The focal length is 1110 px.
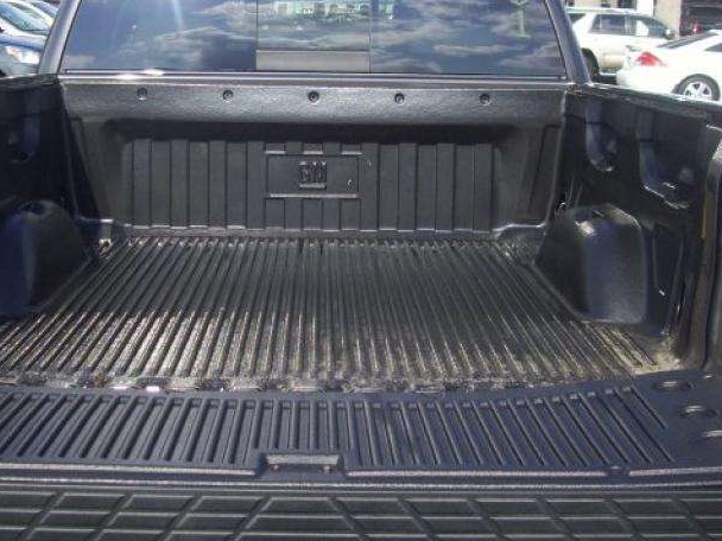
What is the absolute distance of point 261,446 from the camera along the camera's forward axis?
2.36 meters

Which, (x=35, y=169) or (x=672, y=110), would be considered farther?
(x=35, y=169)

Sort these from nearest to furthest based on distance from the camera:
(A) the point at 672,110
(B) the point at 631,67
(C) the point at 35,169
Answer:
(A) the point at 672,110 < (C) the point at 35,169 < (B) the point at 631,67

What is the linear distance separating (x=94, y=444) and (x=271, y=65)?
2.02 metres

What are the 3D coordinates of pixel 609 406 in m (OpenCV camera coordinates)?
(0.58, 0.31, 2.62)

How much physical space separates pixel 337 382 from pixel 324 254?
114 cm

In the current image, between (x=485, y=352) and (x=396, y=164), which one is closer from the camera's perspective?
(x=485, y=352)

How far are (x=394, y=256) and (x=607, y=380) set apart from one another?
128cm

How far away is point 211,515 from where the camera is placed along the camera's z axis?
214cm

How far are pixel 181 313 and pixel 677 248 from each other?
1432mm

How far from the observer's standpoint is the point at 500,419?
2.57 metres

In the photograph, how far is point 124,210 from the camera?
4078 millimetres

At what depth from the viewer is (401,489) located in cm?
218

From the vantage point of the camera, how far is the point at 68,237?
361 centimetres

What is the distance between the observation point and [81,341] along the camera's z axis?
306 cm

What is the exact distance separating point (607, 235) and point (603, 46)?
813 inches

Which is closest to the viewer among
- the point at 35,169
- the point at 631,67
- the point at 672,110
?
the point at 672,110

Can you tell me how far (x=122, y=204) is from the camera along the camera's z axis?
407 cm

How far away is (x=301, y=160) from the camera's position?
4.04 meters

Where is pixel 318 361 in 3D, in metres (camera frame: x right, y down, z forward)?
(-0.11, 0.24, 2.97)

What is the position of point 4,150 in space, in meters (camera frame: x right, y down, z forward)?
(-1.11, -0.38, 3.42)

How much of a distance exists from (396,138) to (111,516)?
85.9 inches
